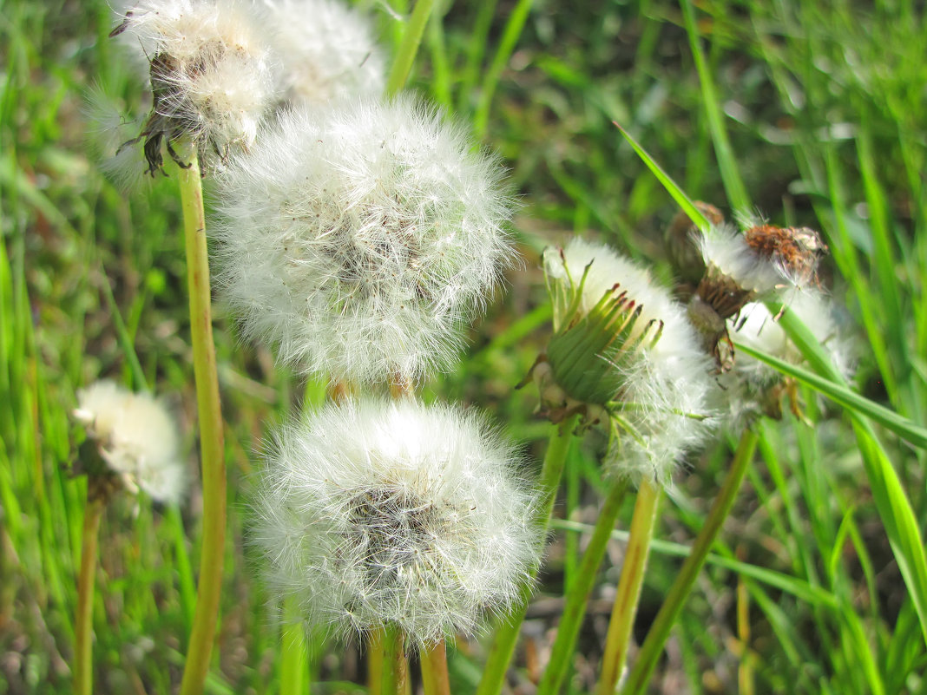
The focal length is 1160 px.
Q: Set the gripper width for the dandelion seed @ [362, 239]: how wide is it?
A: 0.044m.
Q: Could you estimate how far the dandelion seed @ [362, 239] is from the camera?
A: 0.174m.
